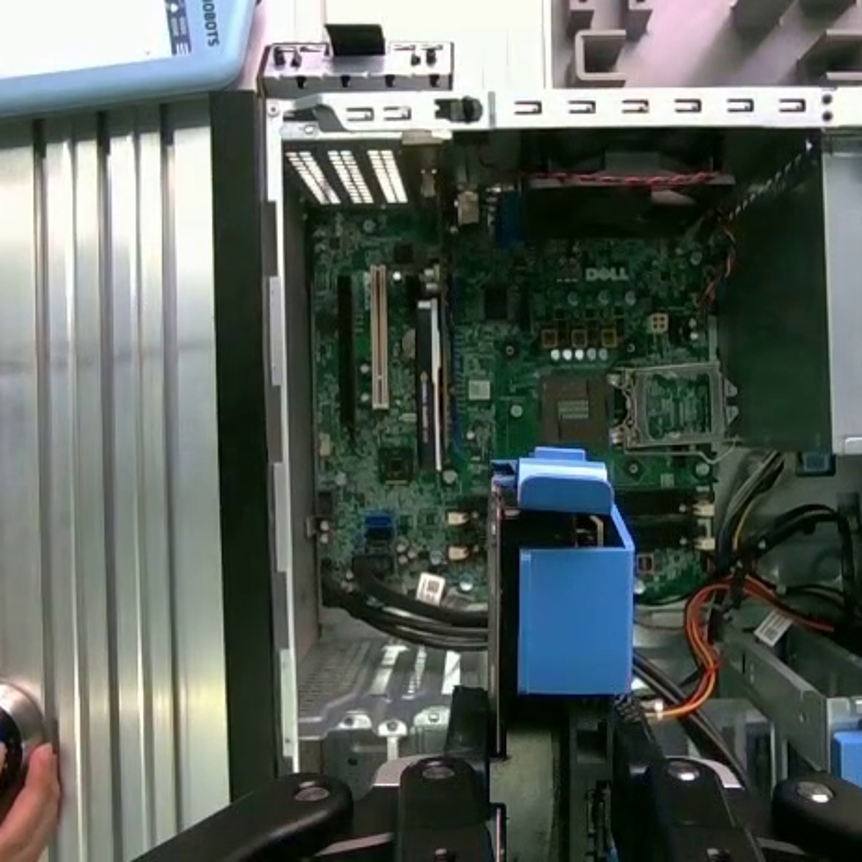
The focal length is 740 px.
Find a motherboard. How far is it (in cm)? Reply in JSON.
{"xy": [471, 349], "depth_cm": 45.3}
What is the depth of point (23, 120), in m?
0.46
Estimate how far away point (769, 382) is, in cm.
38.4
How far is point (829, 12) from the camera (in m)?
0.47
